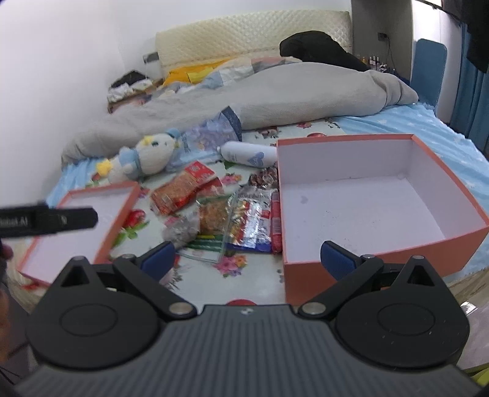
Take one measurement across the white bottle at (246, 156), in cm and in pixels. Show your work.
Actual span ≈ 5.8 cm
Endpoints: (245, 165), (249, 143)
Apparent span = √((249 - 245)² + (165 - 143)²) = 22 px
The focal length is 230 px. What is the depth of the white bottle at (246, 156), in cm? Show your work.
Distance = focal length · actual span / apparent span = 230 · 5.8 / 22 = 60.6 cm
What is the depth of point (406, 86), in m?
0.794
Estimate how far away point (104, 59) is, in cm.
154.6
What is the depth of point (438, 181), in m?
0.343
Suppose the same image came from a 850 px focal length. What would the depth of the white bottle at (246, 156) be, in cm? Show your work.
Distance = focal length · actual span / apparent span = 850 · 5.8 / 22 = 224.1 cm
